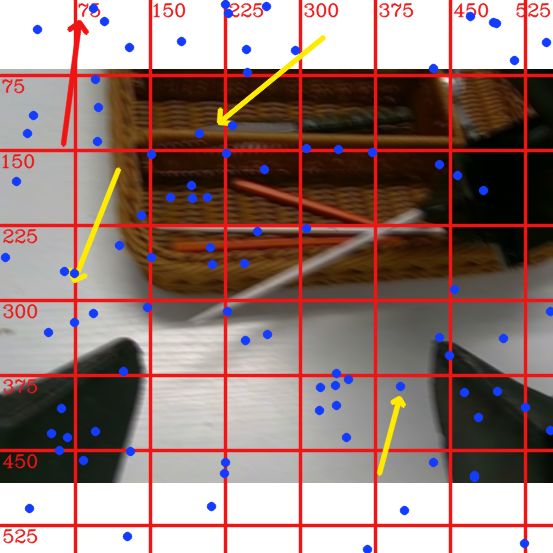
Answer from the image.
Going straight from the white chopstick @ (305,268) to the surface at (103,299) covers 14.6 centimeters.
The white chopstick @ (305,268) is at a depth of 34.4 centimeters.
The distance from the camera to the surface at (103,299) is 37.4 centimeters.
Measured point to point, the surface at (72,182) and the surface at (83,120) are 5.9 centimeters apart.
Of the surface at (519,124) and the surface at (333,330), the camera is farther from the surface at (333,330).
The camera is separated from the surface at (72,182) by 40.5 centimeters.
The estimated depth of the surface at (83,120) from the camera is 42.9 centimeters.
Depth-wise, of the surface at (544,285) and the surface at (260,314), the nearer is the surface at (260,314).
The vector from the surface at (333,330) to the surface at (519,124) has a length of 19.2 centimeters.
